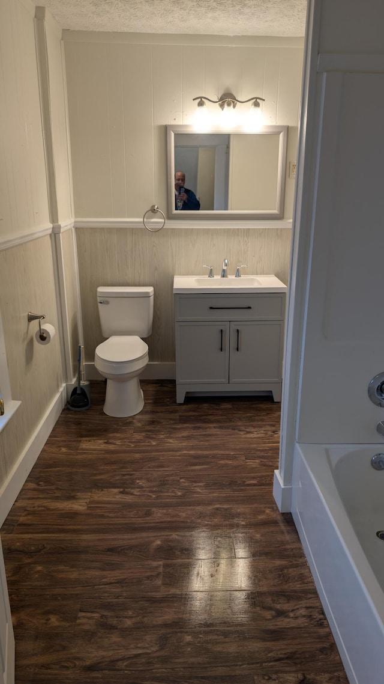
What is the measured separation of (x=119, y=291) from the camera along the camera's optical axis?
11.8ft

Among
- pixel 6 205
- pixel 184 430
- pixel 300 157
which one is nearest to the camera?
pixel 300 157

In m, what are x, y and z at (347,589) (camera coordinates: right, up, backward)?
(0.48, -0.77, -1.58)

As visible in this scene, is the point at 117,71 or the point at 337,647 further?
the point at 117,71

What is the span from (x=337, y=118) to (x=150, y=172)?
1.92m

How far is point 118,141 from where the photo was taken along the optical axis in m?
3.51

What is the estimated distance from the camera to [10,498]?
239cm

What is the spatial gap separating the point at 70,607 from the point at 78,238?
2534mm

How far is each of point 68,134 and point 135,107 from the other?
49 cm

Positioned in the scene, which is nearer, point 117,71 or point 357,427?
point 357,427

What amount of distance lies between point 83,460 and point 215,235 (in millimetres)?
1849

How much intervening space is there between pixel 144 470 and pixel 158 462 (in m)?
0.10

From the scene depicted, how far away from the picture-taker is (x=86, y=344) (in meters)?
3.94

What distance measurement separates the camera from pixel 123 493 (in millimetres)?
2559

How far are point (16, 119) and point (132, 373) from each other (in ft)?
5.14

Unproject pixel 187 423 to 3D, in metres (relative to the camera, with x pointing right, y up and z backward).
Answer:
(-0.03, -0.53, -3.31)

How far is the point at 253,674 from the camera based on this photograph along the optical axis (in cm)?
162

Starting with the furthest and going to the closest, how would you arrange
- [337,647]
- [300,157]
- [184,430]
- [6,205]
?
[184,430], [6,205], [300,157], [337,647]

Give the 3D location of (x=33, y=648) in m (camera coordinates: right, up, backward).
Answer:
(-0.53, -1.03, -1.71)

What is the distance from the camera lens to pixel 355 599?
4.96ft

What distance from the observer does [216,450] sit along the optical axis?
2.97 metres

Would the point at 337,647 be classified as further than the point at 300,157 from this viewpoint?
No

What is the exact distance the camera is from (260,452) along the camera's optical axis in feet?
9.64
